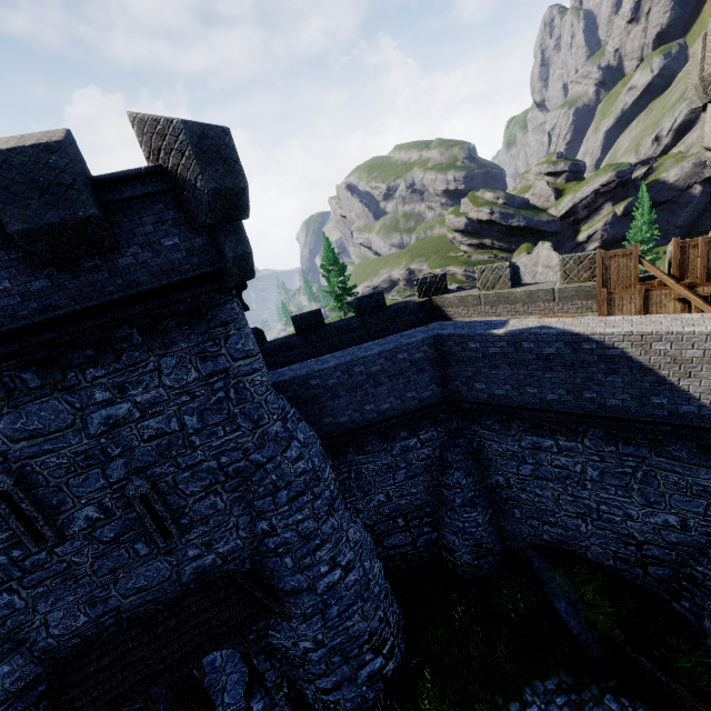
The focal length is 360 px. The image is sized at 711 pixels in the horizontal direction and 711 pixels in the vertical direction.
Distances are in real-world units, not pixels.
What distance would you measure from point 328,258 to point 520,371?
123 feet

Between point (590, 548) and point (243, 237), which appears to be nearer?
point (243, 237)

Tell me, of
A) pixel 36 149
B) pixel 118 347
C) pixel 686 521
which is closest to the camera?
pixel 36 149

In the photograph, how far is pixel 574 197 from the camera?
57.5 meters

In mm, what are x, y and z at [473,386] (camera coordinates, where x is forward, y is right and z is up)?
(11969, 3983, -1029)

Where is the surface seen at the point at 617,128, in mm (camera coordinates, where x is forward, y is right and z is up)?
(78688, 57909, 50286)

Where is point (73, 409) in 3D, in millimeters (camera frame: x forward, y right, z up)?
(7746, -6136, -1174)

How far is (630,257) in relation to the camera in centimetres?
1126

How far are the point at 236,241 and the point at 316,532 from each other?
824 centimetres

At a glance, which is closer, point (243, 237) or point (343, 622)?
point (243, 237)

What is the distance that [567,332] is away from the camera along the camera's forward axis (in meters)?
9.57

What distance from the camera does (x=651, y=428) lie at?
948 centimetres

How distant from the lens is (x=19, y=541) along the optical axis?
7.95 metres

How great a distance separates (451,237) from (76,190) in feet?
221

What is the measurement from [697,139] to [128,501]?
8471cm

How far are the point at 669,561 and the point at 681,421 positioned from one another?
224 inches

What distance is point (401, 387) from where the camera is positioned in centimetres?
1233

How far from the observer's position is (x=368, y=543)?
39.0 ft

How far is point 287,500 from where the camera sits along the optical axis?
392 inches

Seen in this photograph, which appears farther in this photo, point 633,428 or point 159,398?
point 633,428

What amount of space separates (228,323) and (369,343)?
17.3 ft

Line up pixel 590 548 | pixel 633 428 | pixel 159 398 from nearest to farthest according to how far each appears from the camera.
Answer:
pixel 159 398, pixel 633 428, pixel 590 548

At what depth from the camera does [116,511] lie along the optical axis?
339 inches
